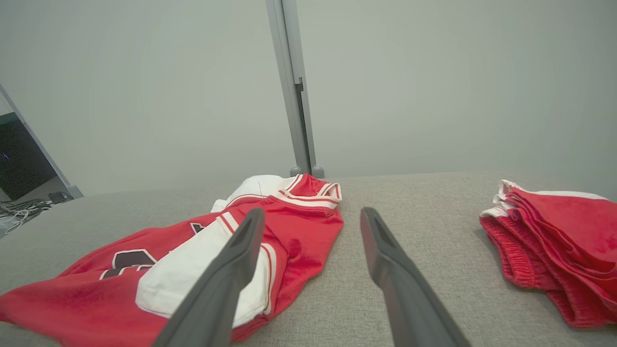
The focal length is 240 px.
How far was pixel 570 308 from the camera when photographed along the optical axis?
0.18m

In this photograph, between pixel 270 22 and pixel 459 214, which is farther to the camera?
pixel 270 22

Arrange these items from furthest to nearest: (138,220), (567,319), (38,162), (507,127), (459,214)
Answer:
1. (38,162)
2. (507,127)
3. (138,220)
4. (459,214)
5. (567,319)

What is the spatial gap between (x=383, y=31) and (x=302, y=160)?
1.328ft

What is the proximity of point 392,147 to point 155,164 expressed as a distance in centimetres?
81.2

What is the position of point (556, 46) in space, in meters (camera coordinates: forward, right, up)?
(0.506, 0.570, 0.333)

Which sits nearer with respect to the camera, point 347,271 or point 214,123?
point 347,271

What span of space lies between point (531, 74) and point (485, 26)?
168 mm

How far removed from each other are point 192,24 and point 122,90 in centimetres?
31.8

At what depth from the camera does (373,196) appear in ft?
1.19

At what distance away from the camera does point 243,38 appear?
0.60 meters

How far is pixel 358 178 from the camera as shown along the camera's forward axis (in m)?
0.43

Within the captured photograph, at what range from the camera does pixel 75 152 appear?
0.87m

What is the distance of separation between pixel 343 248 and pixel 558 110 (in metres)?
0.72

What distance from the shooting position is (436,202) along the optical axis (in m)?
0.33

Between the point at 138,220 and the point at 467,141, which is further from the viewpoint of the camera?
the point at 467,141

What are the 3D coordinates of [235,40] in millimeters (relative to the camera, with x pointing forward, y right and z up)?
(602, -185, 389)

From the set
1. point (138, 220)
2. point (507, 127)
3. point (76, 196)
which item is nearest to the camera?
point (138, 220)

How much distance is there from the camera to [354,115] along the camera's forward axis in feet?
2.17

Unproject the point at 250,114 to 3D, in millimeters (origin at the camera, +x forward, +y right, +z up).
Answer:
(704, -169, 233)

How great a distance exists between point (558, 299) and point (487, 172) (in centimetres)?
26.1

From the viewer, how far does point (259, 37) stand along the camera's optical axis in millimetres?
591

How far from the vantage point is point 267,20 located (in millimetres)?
570
